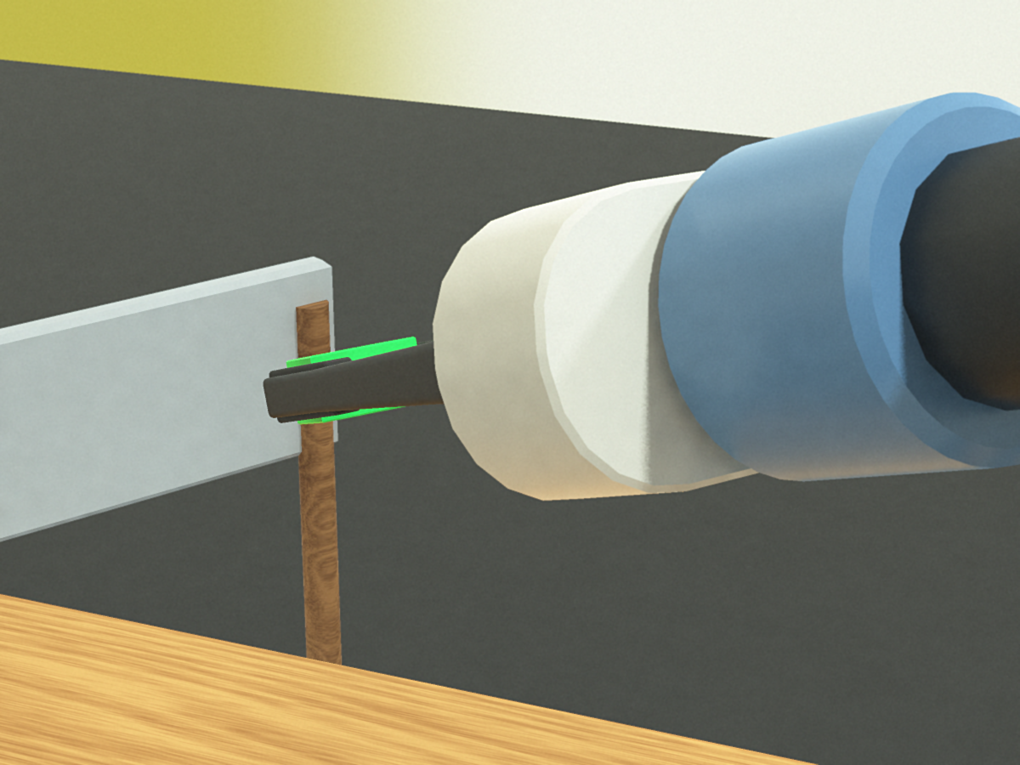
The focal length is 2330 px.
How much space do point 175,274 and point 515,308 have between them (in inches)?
164.24

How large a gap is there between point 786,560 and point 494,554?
0.41m

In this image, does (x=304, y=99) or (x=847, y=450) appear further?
(x=304, y=99)

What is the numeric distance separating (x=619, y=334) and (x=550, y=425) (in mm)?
21

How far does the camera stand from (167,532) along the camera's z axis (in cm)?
338.0

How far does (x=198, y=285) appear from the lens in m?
1.72

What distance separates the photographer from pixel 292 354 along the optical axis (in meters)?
1.77

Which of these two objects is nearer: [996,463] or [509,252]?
[996,463]

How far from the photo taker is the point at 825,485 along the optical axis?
352.5 cm

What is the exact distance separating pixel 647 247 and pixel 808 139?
36 mm

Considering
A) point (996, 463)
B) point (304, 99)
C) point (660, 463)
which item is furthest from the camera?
point (304, 99)

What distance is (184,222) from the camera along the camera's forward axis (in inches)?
191.37

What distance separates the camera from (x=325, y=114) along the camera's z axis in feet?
18.79

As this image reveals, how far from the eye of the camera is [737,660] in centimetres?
299.0

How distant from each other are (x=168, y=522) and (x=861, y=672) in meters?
1.06

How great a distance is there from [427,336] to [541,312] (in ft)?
12.40

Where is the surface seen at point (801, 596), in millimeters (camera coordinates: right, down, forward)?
(396, 290, 3167)

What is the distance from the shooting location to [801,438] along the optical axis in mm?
399

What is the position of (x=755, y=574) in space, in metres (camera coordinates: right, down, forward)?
(0.340, 0.266, 3.234)

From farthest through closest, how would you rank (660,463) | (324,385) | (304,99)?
(304,99)
(324,385)
(660,463)

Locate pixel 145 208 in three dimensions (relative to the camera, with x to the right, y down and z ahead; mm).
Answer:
(-774, -369, 4958)

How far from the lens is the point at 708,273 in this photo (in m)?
0.40

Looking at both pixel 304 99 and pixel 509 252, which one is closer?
pixel 509 252
